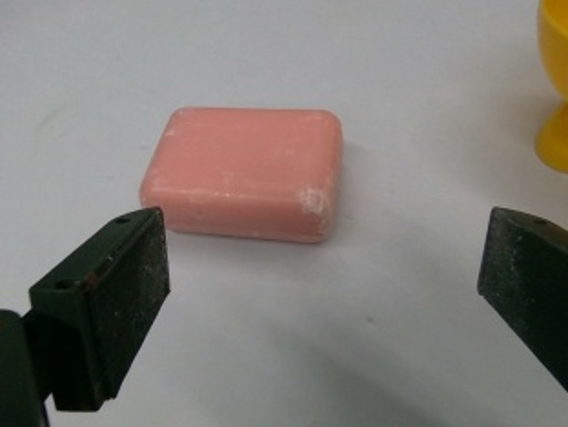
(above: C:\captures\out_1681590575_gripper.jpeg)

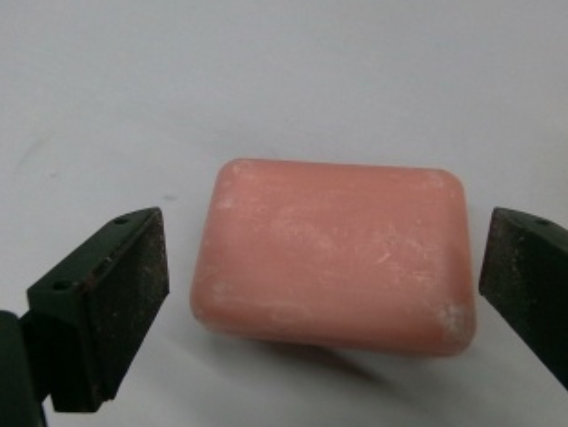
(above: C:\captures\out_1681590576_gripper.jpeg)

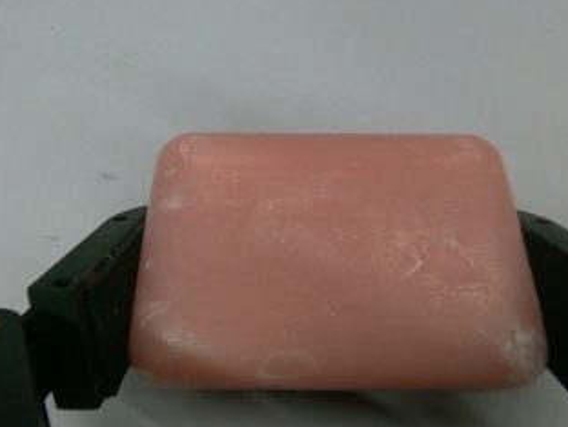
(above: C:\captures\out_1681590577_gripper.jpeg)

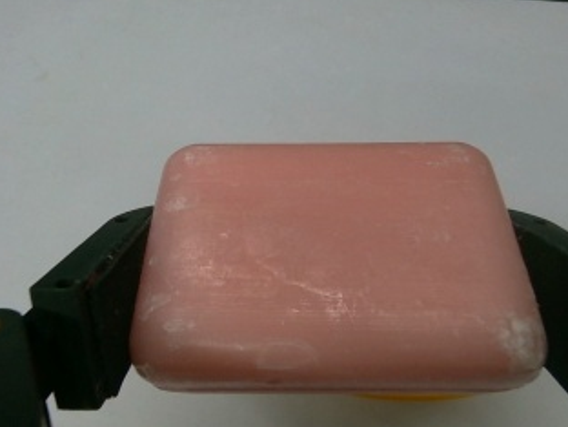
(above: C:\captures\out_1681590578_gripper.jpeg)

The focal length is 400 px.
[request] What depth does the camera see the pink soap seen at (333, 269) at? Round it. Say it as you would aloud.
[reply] seven centimetres
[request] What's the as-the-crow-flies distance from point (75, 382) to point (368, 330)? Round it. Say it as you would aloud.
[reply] five centimetres
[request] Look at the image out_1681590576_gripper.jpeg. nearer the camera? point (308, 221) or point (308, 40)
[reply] point (308, 221)
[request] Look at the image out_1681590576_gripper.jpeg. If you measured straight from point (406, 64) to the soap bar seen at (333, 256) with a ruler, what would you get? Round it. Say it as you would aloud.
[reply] eleven centimetres
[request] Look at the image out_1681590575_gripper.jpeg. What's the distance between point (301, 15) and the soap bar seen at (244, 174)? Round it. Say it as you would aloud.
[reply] fifteen centimetres
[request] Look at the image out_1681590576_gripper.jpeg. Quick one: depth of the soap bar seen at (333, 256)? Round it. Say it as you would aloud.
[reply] eleven centimetres
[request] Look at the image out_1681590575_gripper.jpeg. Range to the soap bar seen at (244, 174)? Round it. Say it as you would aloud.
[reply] fifteen centimetres
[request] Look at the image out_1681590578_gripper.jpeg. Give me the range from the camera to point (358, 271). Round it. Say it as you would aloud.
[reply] seven centimetres
